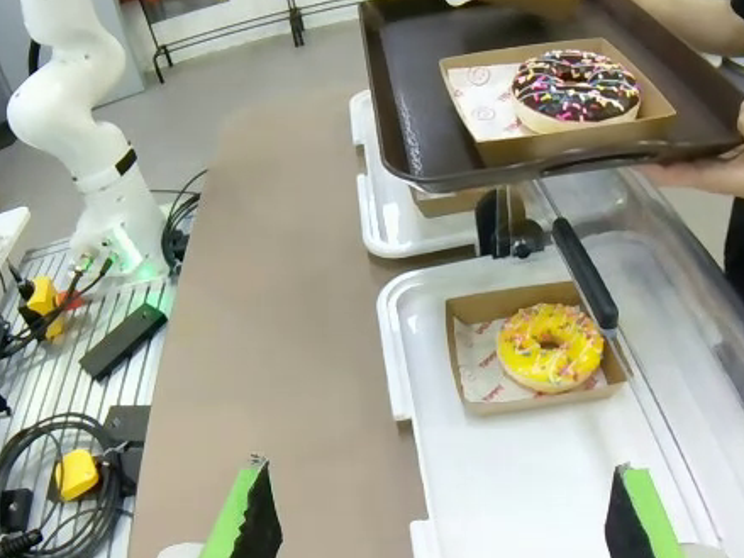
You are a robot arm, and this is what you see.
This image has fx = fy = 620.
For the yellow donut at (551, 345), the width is 3.7 in.
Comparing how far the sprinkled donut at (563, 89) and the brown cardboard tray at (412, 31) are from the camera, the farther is the brown cardboard tray.
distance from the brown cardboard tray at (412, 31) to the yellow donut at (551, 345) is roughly 14.3 in
